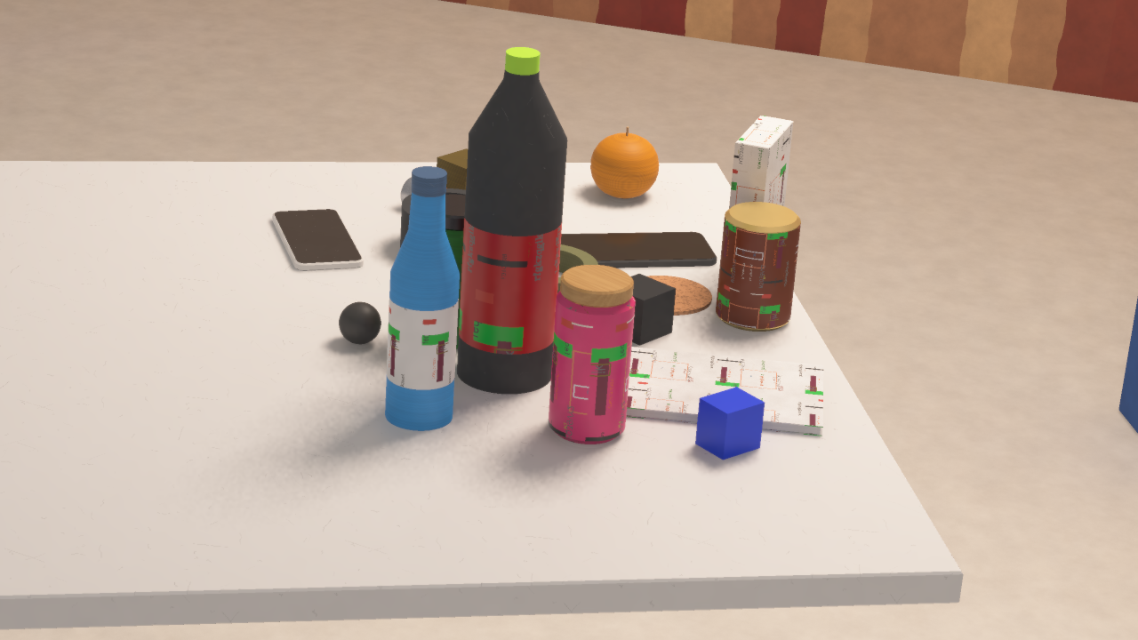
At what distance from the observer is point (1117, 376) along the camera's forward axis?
13.769 ft

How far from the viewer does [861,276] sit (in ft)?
14.840

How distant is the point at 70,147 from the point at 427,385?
2.832 meters

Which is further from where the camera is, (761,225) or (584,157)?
(584,157)

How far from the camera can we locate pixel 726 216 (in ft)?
7.997

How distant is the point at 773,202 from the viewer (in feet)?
8.275

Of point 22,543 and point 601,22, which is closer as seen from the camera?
point 22,543

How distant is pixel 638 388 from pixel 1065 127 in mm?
3247

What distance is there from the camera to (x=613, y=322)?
2.159 metres

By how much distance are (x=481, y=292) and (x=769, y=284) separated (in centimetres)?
32.3

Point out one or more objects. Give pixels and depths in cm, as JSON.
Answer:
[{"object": "phone", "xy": [645, 249], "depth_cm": 261.0}, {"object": "jar", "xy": [591, 354], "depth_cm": 216.7}]

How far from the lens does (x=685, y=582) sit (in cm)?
200.3

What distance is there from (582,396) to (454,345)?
122 millimetres

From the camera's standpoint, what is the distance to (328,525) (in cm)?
204.5

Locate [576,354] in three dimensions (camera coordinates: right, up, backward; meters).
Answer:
(0.007, -0.029, -2.171)

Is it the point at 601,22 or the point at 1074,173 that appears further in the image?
the point at 601,22

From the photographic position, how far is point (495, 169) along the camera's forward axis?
2.207 metres

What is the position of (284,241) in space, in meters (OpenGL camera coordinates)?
(-0.290, 0.080, -2.572)
